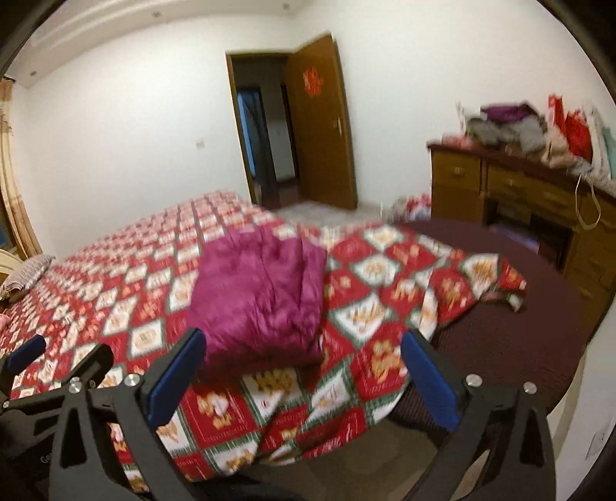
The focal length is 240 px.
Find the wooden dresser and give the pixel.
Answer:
(500,180)

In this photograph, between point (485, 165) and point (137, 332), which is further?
point (485, 165)

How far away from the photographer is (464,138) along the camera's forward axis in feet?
2.64

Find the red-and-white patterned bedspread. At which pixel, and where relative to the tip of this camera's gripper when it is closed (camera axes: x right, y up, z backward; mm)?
(115,292), offset (-549, -50, -405)

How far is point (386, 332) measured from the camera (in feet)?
0.94

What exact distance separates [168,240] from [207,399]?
751 mm

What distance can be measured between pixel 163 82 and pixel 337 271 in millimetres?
2573

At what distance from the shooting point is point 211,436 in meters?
0.22

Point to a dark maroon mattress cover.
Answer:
(519, 308)

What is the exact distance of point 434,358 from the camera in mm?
88

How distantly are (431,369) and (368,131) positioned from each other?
2.26 meters

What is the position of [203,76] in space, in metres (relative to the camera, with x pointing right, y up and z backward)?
(-1.011, 1.946, -1.723)

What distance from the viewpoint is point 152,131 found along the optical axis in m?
1.72

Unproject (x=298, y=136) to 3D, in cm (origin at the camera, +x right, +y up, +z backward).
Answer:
(-3.0, 159.5, -266.7)

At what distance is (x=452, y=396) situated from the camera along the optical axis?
0.215ft

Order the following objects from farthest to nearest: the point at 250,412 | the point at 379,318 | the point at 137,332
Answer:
the point at 137,332 → the point at 379,318 → the point at 250,412

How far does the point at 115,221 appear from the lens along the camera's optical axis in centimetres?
180.7

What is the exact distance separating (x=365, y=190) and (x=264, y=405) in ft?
7.61

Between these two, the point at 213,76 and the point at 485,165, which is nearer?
the point at 485,165

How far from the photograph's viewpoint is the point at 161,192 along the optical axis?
2005 mm
